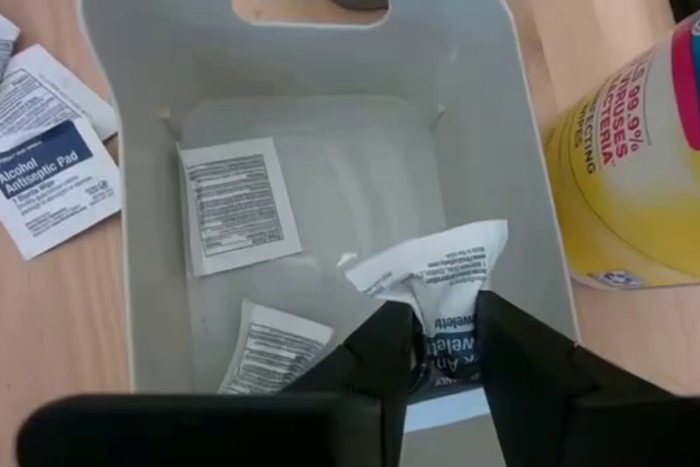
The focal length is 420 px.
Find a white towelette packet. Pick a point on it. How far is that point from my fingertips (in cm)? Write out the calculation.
Where the fingertips would meet: at (441, 305), depth ~ 10.9 cm
White towelette packet: at (428, 273), depth ~ 10.8 cm
Ahead = object depth - fingertip depth = 10.8 - 10.9 = -0.1 cm
Right of the fingertips ~ -0.3 cm
Down from the fingertips ~ -0.8 cm
Distance = sqrt(ahead**2 + right**2 + down**2) = sqrt((-0.1)**2 + (-0.3)**2 + (-0.8)**2) = 0.9 cm
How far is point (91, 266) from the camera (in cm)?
17.8
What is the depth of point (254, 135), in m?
0.20
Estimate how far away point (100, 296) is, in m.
0.18
